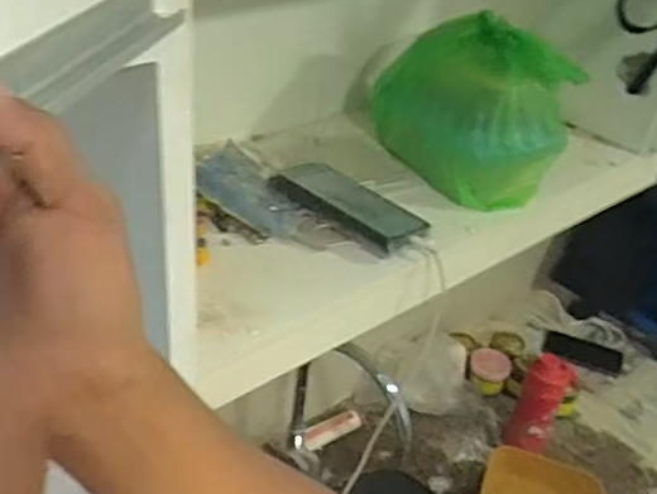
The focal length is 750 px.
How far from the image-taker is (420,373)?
145.0cm

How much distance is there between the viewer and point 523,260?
5.630ft

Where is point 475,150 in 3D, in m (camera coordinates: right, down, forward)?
(0.156, -0.102, 0.805)

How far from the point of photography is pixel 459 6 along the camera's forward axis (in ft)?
3.460

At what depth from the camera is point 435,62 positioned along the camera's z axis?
85.8 cm

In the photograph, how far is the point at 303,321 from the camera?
0.729m

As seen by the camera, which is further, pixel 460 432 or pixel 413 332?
pixel 413 332

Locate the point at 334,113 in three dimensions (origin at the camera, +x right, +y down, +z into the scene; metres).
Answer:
(0.007, -0.176, 0.994)

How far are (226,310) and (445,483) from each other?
83.6 centimetres

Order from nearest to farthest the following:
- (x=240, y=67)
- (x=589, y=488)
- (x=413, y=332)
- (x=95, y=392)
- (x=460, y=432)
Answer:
(x=95, y=392) < (x=240, y=67) < (x=589, y=488) < (x=460, y=432) < (x=413, y=332)

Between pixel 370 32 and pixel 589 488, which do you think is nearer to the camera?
pixel 370 32

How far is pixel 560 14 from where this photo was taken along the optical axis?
3.433 ft

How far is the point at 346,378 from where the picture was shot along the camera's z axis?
1516 mm

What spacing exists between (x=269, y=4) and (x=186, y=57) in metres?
0.529

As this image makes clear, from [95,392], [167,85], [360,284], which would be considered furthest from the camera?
[360,284]

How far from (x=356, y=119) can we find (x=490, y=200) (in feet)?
0.768

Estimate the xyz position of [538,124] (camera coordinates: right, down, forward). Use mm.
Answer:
(228, -132, 826)

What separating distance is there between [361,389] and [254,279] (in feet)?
2.799

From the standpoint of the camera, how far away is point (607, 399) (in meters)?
1.534

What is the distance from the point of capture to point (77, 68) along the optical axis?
13.60 inches

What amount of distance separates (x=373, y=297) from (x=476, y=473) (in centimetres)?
72.8

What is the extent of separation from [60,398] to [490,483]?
1170 mm

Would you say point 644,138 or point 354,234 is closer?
point 354,234
